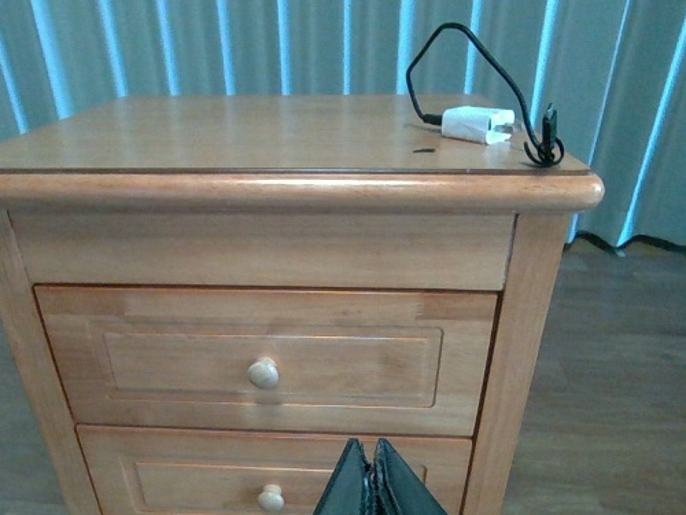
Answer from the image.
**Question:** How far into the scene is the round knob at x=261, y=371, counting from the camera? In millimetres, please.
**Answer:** 445 millimetres

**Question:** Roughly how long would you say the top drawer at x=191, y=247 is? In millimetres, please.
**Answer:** 368 millimetres

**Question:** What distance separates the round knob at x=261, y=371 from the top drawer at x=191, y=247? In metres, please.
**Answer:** 0.113 metres

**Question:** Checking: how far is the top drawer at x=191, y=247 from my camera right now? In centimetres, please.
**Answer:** 41.0 centimetres

